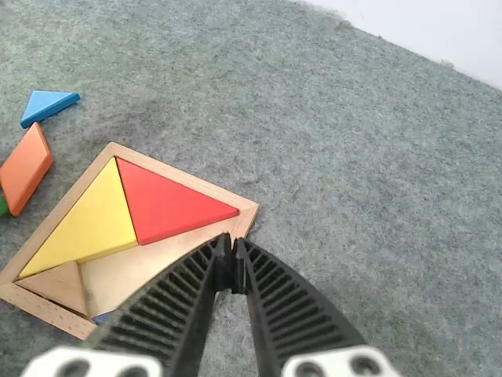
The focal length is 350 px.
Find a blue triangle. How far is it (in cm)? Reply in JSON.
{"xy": [48, 105], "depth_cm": 27.2}
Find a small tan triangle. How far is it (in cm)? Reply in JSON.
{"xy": [59, 284], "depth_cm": 20.9}
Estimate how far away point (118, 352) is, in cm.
7.9
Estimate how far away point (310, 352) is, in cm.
8.0
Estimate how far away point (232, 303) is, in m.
0.222
